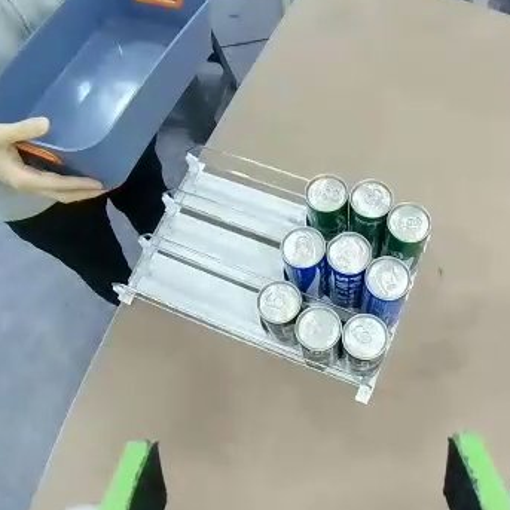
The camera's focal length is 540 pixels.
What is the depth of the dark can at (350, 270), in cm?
59.7
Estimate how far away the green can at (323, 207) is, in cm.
63.5
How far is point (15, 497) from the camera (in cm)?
147.2
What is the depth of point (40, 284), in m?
1.739
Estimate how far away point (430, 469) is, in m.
0.650
